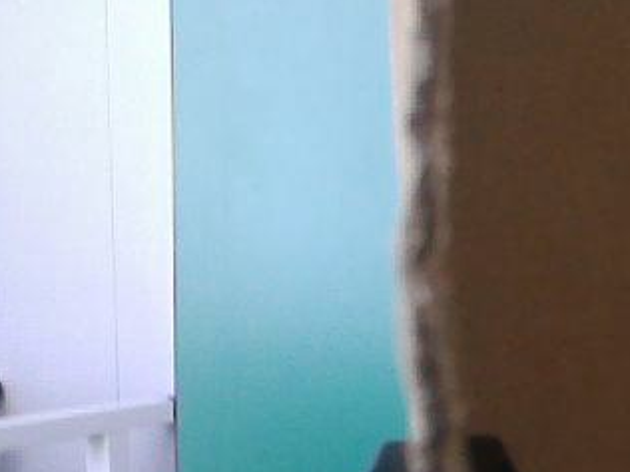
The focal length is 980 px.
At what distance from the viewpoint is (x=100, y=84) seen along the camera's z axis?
8.281ft

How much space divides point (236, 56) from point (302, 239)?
111 mm

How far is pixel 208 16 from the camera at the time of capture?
54.0 cm

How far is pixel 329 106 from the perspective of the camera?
0.454 m

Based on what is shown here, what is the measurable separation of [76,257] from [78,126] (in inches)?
13.36

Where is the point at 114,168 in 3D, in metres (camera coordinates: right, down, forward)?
(-0.477, -0.163, 2.459)

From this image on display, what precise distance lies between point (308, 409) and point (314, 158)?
0.118 m

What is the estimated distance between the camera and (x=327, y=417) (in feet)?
1.488

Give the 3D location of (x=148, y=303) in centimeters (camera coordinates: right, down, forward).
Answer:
(-37.7, 15.6, 232.3)

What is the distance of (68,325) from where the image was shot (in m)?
2.703

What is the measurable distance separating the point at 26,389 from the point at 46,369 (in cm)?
16.2

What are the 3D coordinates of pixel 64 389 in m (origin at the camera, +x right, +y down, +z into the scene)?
(-0.661, 0.412, 2.740)

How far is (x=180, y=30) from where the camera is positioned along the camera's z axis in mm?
563

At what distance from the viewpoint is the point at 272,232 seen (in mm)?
492

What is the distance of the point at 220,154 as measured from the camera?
0.530m

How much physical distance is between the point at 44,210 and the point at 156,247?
65.4 cm

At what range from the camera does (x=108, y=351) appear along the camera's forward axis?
8.239ft

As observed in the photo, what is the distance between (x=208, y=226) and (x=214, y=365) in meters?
0.075
